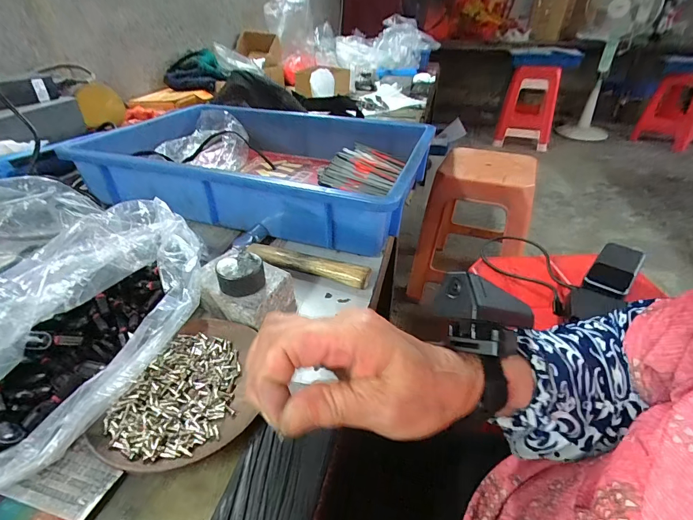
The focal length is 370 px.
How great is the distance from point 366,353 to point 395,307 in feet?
3.73

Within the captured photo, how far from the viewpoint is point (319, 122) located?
604 millimetres

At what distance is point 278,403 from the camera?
170 mm

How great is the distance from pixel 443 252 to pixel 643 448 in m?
1.40

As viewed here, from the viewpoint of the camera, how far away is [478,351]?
0.22 m

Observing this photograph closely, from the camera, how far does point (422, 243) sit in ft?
4.07

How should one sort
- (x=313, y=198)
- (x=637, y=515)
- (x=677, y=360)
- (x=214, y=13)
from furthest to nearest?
(x=214, y=13) > (x=313, y=198) > (x=677, y=360) > (x=637, y=515)

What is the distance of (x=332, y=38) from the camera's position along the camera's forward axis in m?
1.34

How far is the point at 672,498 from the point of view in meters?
0.16

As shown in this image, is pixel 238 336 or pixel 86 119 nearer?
pixel 238 336

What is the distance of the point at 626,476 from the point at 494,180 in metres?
1.02

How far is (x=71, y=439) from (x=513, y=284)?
1.843ft

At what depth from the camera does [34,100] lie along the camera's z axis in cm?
54.7

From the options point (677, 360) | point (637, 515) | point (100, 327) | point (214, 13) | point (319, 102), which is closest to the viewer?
point (637, 515)

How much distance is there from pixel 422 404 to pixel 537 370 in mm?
106

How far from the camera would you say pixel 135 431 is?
219 mm

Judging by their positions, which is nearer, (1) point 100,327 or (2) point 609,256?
(1) point 100,327

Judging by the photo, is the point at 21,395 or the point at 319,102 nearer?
the point at 21,395

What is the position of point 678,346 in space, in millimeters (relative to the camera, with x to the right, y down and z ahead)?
(192, 50, 213)

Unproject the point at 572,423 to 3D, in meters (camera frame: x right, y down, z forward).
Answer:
(0.155, 0.112, 0.253)

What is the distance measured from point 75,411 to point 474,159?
47.30 inches

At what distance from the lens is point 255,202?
404mm

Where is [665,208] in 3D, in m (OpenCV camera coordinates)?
(1.723, -0.279, 1.995)
